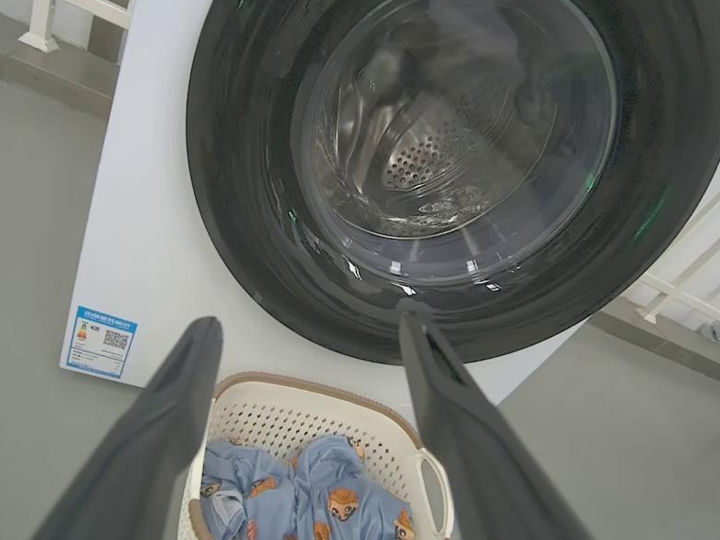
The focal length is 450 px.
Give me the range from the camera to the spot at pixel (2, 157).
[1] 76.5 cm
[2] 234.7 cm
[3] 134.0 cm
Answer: 1
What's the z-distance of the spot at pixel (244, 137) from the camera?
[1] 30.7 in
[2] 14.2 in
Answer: 2
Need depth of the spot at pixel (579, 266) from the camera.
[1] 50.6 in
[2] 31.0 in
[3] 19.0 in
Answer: 3
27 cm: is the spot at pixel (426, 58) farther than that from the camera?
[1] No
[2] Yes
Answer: 2
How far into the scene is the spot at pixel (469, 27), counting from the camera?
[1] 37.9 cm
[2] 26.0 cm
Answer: 1
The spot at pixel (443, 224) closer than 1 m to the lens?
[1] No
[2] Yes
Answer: 2
